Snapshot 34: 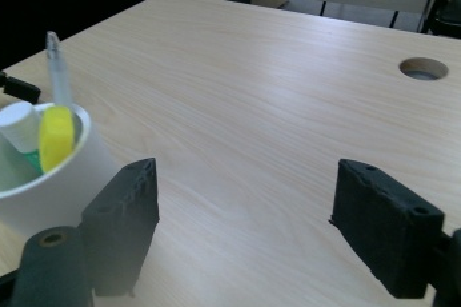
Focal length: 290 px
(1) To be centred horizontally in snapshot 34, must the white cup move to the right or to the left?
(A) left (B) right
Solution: (B) right
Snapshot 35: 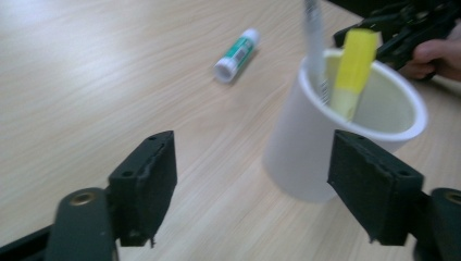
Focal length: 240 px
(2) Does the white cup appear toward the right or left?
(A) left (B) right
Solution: (B) right
